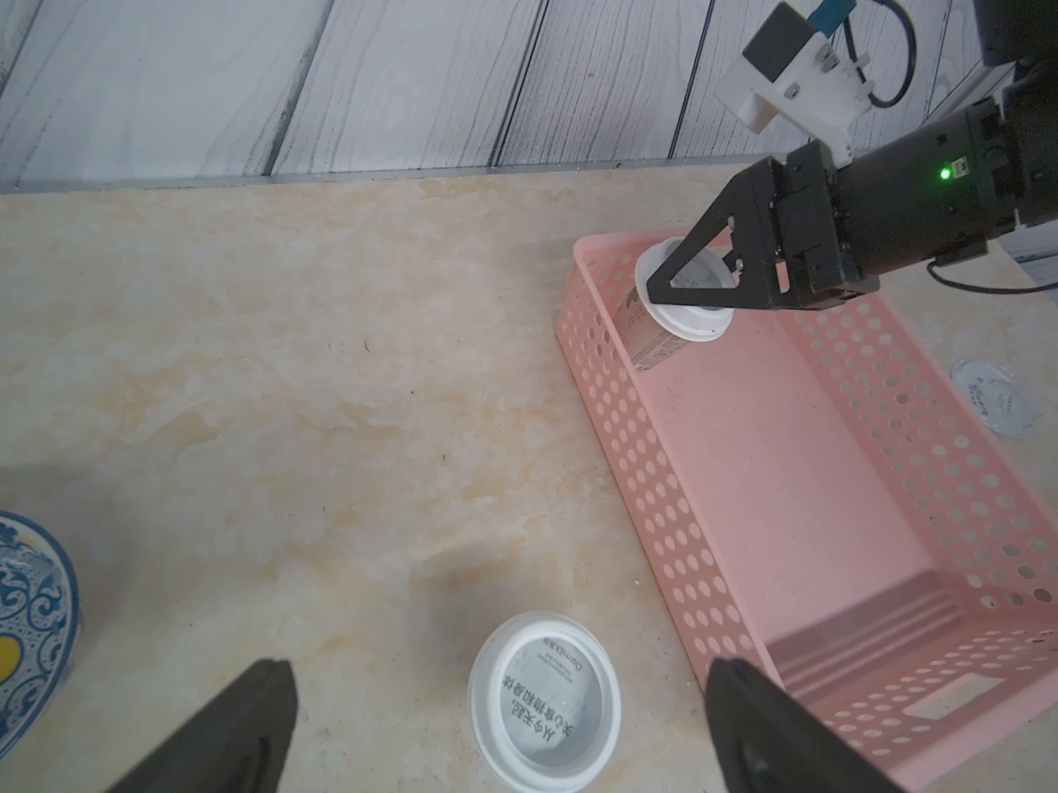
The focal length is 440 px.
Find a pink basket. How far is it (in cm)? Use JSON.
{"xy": [857, 549], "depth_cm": 34.0}
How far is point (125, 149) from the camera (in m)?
0.370
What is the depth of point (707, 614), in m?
0.258
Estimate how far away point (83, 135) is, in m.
0.354
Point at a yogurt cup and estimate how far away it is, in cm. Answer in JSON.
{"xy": [545, 700], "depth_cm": 20.7}
